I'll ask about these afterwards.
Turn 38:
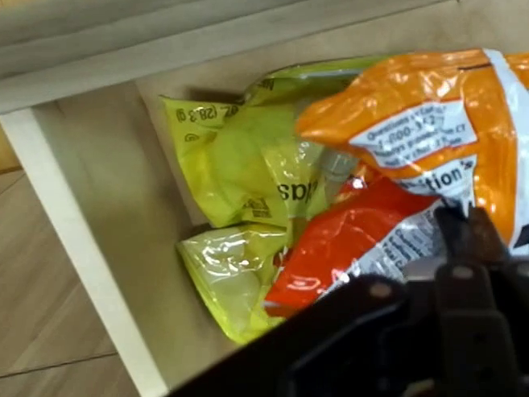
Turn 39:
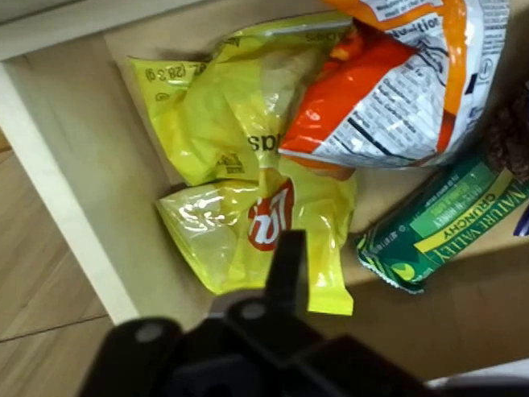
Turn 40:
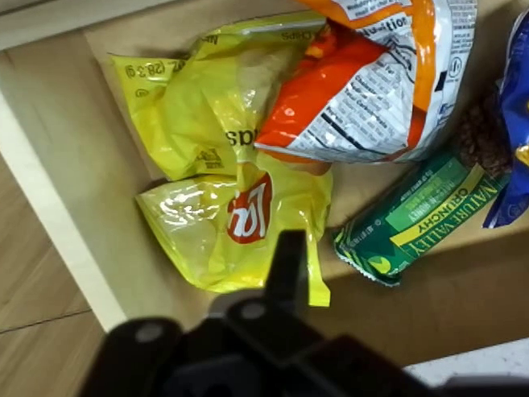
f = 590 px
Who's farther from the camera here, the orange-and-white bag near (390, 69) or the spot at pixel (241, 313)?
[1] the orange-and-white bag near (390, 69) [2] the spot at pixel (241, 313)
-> [1] the orange-and-white bag near (390, 69)
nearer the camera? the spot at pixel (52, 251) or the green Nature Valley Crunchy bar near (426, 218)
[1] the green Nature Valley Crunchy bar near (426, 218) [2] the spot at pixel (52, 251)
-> [1] the green Nature Valley Crunchy bar near (426, 218)
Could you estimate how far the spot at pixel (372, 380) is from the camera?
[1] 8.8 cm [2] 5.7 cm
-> [1] 8.8 cm
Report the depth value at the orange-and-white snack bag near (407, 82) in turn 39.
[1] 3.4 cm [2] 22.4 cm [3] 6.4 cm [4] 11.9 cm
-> [2] 22.4 cm
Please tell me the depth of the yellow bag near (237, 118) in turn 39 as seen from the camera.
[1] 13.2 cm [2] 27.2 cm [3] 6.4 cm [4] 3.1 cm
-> [2] 27.2 cm
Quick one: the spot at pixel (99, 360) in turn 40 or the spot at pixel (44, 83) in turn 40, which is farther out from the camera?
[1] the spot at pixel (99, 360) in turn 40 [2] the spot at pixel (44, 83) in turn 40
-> [2] the spot at pixel (44, 83) in turn 40
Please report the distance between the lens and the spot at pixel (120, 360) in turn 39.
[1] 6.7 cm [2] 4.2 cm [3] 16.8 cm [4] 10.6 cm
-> [4] 10.6 cm
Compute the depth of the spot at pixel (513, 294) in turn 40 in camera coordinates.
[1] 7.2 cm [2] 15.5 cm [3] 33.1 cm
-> [3] 33.1 cm
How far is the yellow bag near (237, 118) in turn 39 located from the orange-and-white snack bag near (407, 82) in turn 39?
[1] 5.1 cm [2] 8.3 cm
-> [2] 8.3 cm
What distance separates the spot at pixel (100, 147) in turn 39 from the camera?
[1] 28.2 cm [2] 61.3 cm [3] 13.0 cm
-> [1] 28.2 cm
